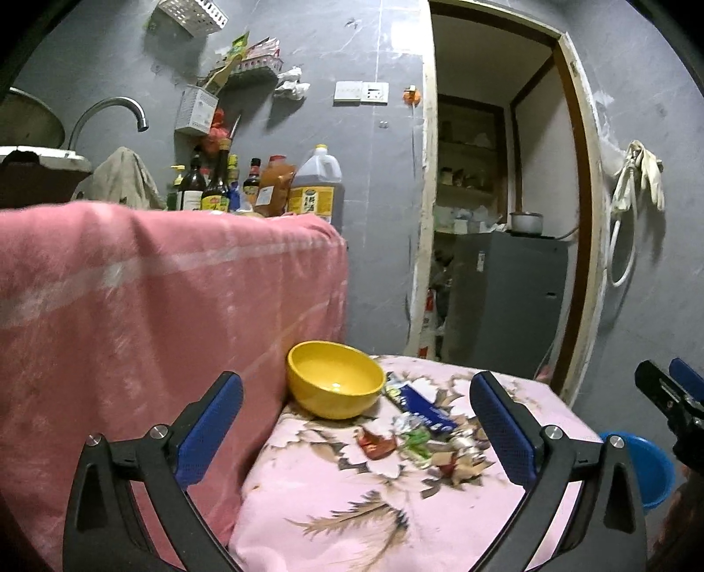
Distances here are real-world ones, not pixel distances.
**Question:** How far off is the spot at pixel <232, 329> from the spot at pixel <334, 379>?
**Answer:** about 261 millimetres

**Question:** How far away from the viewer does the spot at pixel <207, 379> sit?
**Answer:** about 163 millimetres

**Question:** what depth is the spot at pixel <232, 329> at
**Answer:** about 191 millimetres

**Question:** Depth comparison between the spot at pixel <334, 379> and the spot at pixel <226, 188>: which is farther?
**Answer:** the spot at pixel <226, 188>

